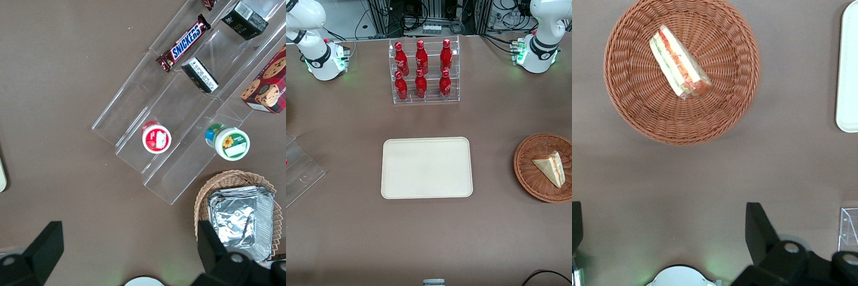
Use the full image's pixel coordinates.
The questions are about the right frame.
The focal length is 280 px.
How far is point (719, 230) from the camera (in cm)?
67.7
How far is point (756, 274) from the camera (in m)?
0.08
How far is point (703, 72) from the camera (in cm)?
49.7
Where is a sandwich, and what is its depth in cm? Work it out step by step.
Location: (680, 63)
Edge pixels: (664, 73), (689, 54)
Span in pixels = sqrt((689 - 664)^2 + (73 - 54)^2) = 31 px
Real span ≈ 5.4 cm
Depth = focal length * real span / span in pixels = 280 * 5.4 / 31 = 48.8 cm
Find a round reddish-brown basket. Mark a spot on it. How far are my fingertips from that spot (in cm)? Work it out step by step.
Where the fingertips would meet: pixel (666, 206), depth ≈ 16.3 cm
Round reddish-brown basket: pixel (628, 85), depth ≈ 56.9 cm
Forward = object depth - fingertip depth = 56.9 - 16.3 = 40.6 cm
Right of the fingertips ≈ -10.7 cm
Down from the fingertips ≈ -11.8 cm
Distance = sqrt(forward^2 + right^2 + down^2) = sqrt(40.6^2 + (-10.7)^2 + (-11.8)^2) = 43.6 cm
